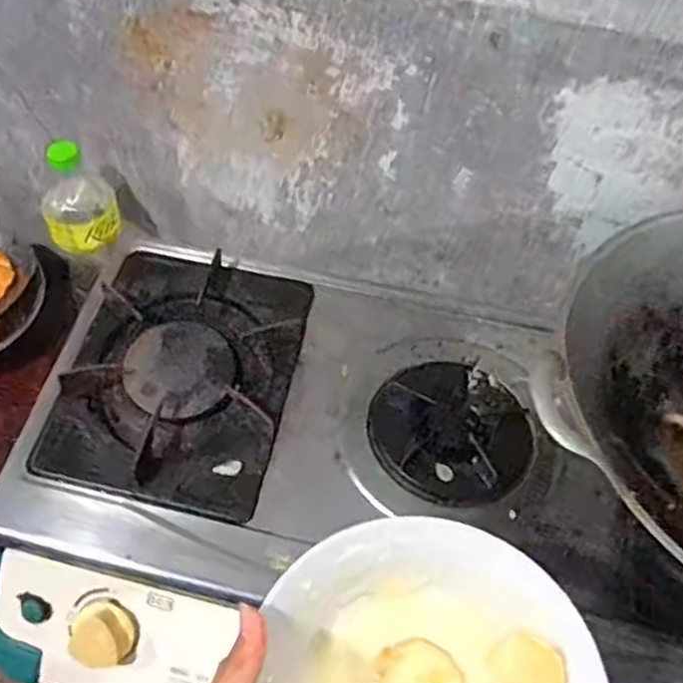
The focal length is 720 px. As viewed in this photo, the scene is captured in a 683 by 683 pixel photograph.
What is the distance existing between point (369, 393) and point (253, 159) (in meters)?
0.27

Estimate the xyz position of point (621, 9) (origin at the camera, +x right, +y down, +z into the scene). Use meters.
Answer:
(0.198, -0.238, 0.565)

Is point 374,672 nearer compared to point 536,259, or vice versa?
point 374,672

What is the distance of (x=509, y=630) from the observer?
1.174 ft

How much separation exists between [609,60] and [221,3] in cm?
31.0

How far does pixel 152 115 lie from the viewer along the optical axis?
72.0 centimetres

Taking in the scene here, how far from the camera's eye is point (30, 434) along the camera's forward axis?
0.59 meters

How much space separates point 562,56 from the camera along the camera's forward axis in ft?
1.93

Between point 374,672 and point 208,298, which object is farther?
point 208,298

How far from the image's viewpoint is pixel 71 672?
0.57m

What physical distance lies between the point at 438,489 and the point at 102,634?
0.983 ft

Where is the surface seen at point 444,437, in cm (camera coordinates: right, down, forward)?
(8.5, 8.4, 63.1)

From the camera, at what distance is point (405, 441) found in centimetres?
62.8

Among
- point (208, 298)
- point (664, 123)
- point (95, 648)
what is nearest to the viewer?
point (95, 648)

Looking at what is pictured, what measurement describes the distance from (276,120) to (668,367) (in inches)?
16.03

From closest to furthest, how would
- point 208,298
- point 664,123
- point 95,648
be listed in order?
point 95,648 < point 664,123 < point 208,298

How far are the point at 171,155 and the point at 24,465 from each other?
1.183 feet

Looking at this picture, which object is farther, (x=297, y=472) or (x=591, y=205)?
(x=591, y=205)

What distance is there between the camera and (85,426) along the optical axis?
0.60 meters

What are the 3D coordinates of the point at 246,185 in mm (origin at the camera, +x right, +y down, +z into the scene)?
(-104, -163, 769)

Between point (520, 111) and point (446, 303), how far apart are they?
0.634 feet

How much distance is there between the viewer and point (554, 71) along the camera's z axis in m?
0.60

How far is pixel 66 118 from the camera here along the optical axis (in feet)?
2.49
